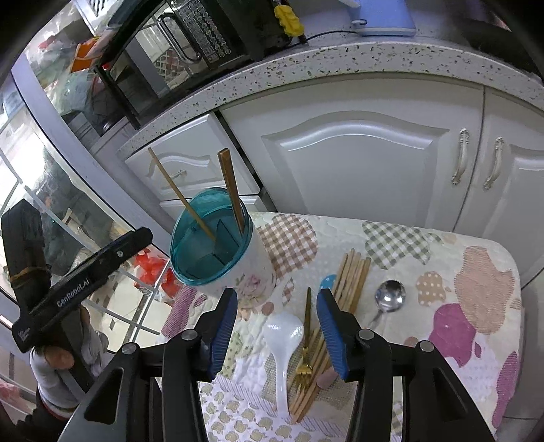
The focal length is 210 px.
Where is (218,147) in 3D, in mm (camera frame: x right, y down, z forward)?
(-106, -149, 394)

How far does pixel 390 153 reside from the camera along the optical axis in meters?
0.288

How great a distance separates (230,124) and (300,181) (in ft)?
0.595

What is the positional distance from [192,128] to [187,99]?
64 millimetres

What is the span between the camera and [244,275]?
0.230 meters

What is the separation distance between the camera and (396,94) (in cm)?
20.9

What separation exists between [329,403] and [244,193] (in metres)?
0.443

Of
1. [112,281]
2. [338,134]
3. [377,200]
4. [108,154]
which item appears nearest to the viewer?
[338,134]

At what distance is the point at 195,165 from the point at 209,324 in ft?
1.485

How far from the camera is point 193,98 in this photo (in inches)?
12.23

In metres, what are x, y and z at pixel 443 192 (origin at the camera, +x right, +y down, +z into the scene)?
(0.309, -0.061, 0.287)

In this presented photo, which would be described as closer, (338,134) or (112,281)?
(338,134)

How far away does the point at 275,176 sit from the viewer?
444 millimetres

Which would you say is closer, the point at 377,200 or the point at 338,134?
the point at 338,134

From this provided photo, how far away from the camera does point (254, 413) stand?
184 mm

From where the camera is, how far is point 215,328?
0.260 ft

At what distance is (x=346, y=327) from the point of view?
0.079 meters
